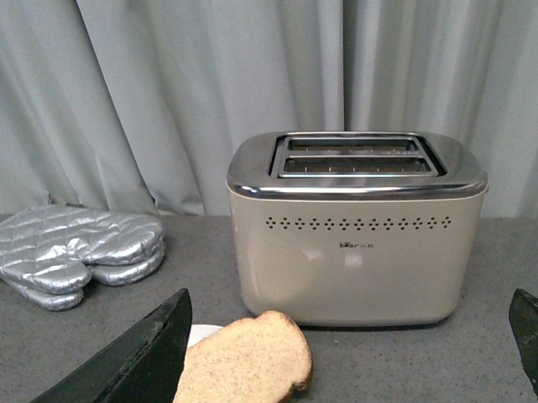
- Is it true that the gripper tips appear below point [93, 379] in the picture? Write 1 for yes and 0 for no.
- 0
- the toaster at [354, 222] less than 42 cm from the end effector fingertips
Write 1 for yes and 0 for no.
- 1
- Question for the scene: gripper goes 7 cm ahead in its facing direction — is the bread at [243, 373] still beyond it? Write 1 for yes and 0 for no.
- 1
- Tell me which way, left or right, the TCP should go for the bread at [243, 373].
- left
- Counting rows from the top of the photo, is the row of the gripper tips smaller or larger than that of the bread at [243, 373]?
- smaller
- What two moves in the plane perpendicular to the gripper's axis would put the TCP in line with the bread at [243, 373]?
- left: 7.1 cm, down: 23.7 cm
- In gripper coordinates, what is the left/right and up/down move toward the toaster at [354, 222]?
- right: 3.0 cm, down: 11.3 cm
